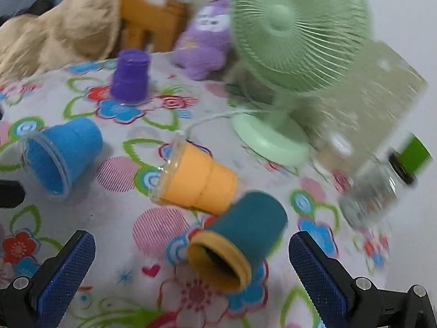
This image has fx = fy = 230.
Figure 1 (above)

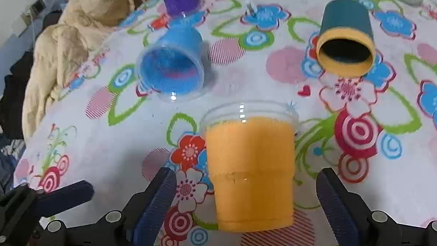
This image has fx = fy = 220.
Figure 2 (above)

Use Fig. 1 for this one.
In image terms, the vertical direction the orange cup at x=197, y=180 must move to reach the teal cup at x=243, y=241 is down.
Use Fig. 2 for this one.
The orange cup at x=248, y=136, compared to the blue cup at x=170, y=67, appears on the right side in the image.
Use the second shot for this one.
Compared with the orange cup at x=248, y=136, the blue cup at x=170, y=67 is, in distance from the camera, farther.
